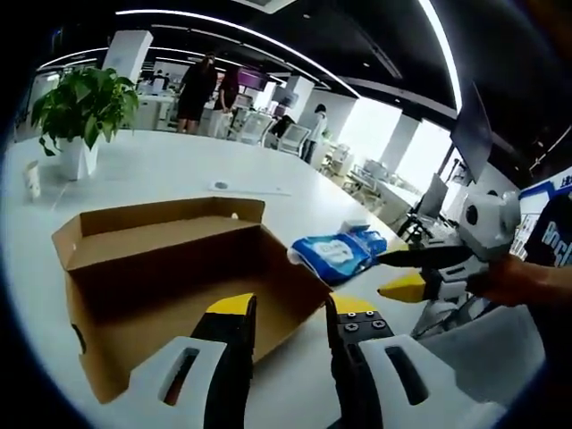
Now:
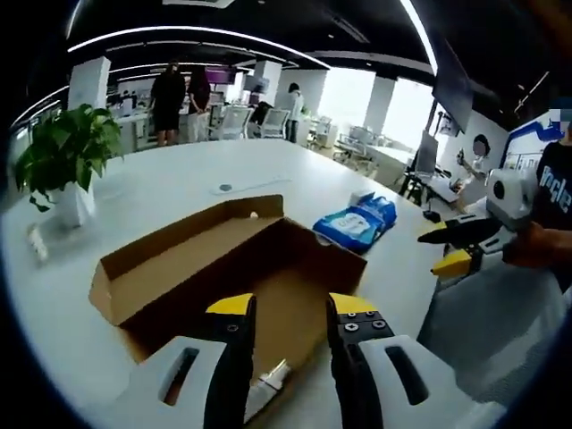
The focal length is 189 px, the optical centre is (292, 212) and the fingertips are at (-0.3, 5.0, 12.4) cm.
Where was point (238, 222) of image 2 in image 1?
[218, 219]
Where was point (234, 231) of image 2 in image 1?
[210, 225]
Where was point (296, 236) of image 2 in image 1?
[267, 246]
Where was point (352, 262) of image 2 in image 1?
[317, 288]
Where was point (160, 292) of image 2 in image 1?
[116, 255]
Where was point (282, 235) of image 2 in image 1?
[255, 242]
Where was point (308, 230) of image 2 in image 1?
[281, 243]
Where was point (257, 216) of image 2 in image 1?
[237, 218]
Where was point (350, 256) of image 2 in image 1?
[316, 281]
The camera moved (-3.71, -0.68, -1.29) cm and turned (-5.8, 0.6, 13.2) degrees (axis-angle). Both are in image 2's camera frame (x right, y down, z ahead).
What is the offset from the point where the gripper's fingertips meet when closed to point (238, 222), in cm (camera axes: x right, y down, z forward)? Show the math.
In image 1: (218, 219)
Lens distortion: too large to triangulate
Depth by eye ≈ 34.9 cm
Right of the camera ≈ -10.4 cm
Down from the camera ≈ 1.7 cm
Offset = (right, down, depth) − fingertips = (-10.4, 1.7, 34.9) − (-0.3, 5.0, 12.4) = (-10.1, -3.3, 22.5) cm
Between the fingers? no
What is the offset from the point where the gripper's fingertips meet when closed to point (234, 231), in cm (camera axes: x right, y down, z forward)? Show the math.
In image 1: (210, 225)
Lens distortion: too large to triangulate
Depth by eye ≈ 29.4 cm
Right of the camera ≈ -9.4 cm
Down from the camera ≈ 3.1 cm
Offset = (right, down, depth) − fingertips = (-9.4, 3.1, 29.4) − (-0.3, 5.0, 12.4) = (-9.1, -1.9, 17.0) cm
Between the fingers? no
